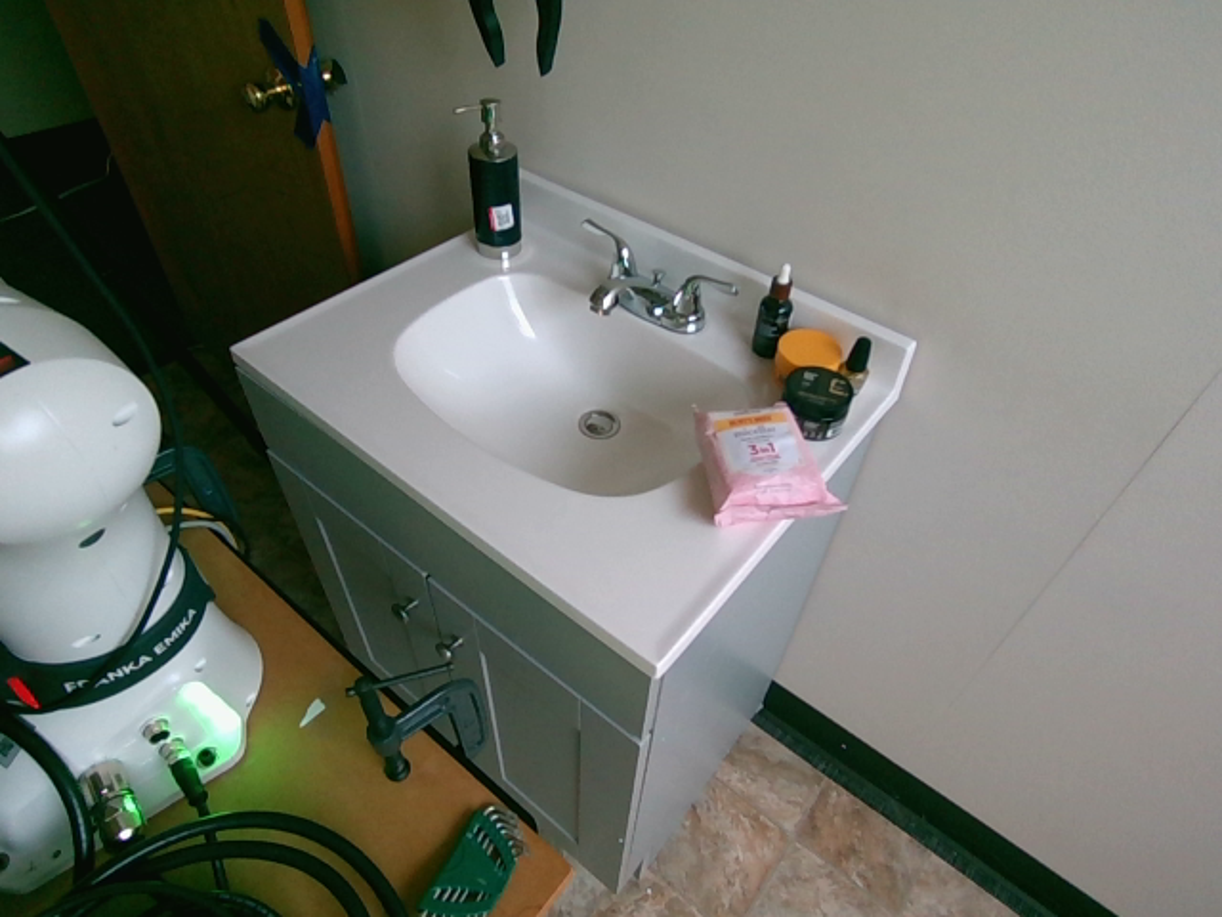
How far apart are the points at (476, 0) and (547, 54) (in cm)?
9.4
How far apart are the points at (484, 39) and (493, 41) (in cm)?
1.0
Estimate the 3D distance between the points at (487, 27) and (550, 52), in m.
0.08
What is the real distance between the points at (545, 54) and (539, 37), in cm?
1.7
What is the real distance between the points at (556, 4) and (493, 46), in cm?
9.7
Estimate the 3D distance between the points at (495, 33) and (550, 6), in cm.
9.3
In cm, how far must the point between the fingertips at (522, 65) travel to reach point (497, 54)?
3.3
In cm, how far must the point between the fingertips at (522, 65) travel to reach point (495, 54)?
3.4
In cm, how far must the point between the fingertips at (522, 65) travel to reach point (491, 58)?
3.5
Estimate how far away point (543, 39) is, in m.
0.77
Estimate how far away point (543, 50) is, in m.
0.78
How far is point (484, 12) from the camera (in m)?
0.79
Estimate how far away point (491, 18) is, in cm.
79.9
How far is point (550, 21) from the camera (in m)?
0.76
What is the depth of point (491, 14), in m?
0.80
